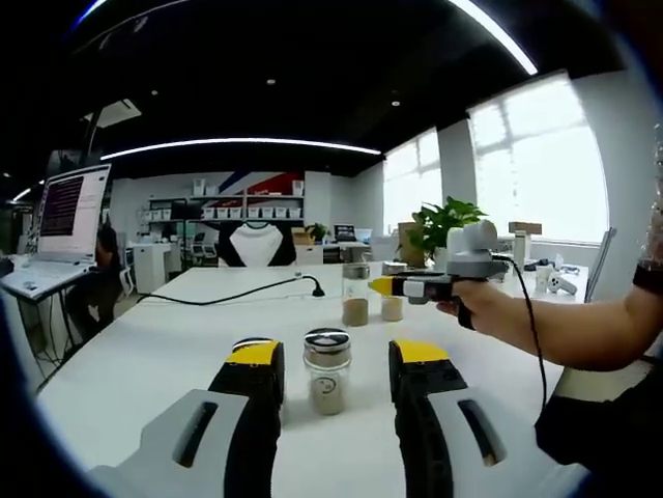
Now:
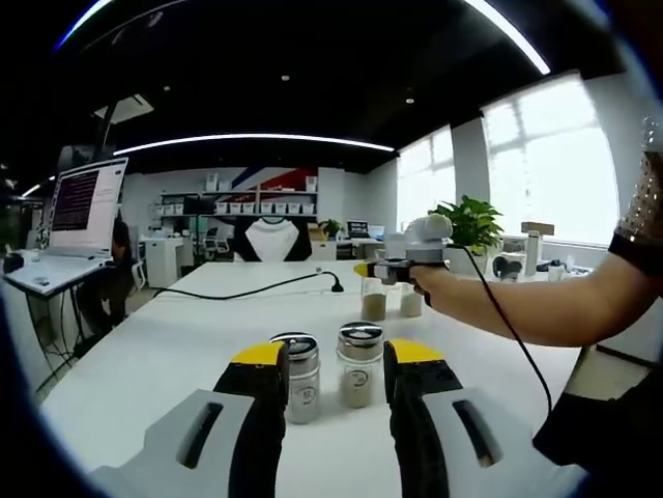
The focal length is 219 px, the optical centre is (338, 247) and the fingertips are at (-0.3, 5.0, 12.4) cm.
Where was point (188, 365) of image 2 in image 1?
[174, 370]
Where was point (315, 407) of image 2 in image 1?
[287, 412]
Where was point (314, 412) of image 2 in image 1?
[285, 417]
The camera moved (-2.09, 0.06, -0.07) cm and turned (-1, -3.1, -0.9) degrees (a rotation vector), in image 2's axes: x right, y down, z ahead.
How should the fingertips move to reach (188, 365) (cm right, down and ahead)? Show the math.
In image 1: (174, 370)
Lens distortion: too large to triangulate
Depth by eye ~ 21.9 cm
Right of the camera ~ -21.1 cm
Down from the camera ~ 16.6 cm
Offset = (right, down, depth) - fingertips = (-21.1, 16.6, 21.9) - (-0.3, 5.0, 12.4) = (-20.8, 11.6, 9.5) cm
Is that point where the fingertips would close? no
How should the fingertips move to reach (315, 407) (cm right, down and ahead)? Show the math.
In image 1: (287, 412)
Lens distortion: too large to triangulate
Depth by eye ~ 16.8 cm
Right of the camera ~ -2.2 cm
Down from the camera ~ 15.3 cm
Offset = (right, down, depth) - fingertips = (-2.2, 15.3, 16.8) - (-0.3, 5.0, 12.4) = (-1.9, 10.3, 4.4) cm
Is that point where the fingertips would close? no
